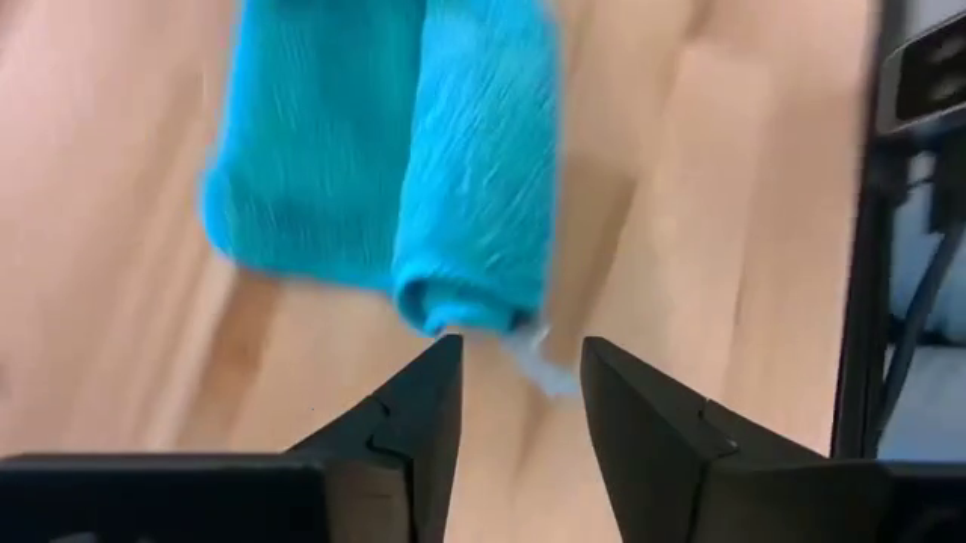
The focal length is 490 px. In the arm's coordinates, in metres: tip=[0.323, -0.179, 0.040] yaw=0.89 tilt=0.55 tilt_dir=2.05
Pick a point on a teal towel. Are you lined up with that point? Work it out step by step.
Teal towel: at (381, 178)
Spot straight below the gripper: (483, 358)
Offset right in the image ≈ -0.033 m
Offset up in the image ≈ 0.055 m
Image right, in the arm's axes = (cos(yaw), sin(yaw)) = (cos(0.89), sin(0.89)) = (0.629, 0.777)
Image up, in the arm's axes = (-sin(yaw), cos(yaw)) = (-0.777, 0.629)
Move = offset right × image right + offset up × image up = -0.033 × (0.629, 0.777) + 0.055 × (-0.777, 0.629) = (-0.063, 0.009) m
New position = tip + move = (0.323, -0.179) + (-0.063, 0.009) = (0.260, -0.170) m
Distance to move = √((-0.063)² + 0.009²) = 0.064 m
Lined up (within 0.02 m)? 0.064 ≥ 0.02, so no
